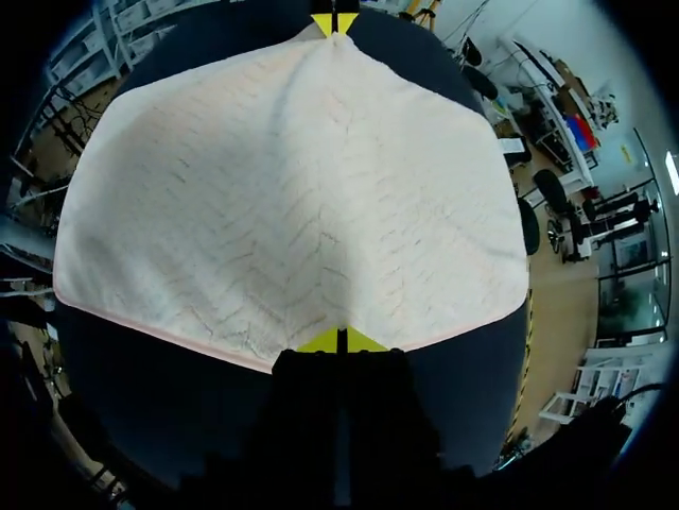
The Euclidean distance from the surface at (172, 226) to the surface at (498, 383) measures 41.0 cm.
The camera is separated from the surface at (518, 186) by 130.2 cm.
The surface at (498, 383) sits 21.2 cm from the camera.
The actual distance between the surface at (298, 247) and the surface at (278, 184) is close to 5.7 cm.
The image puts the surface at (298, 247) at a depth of 17.7 cm.
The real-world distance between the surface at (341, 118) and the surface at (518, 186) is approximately 178.7 cm.
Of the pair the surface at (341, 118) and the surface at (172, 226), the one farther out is the surface at (341, 118).
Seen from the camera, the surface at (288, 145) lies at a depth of 18.4 cm.
